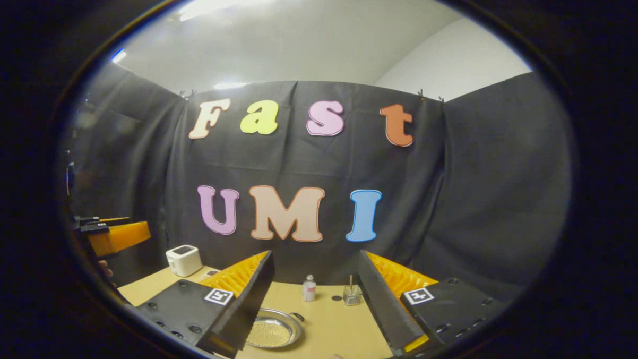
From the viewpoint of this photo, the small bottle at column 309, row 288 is 64 centimetres away.
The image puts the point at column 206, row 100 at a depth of 86 centimetres.
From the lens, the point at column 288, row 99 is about 85 centimetres away.
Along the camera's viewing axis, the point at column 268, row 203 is 80 centimetres out.
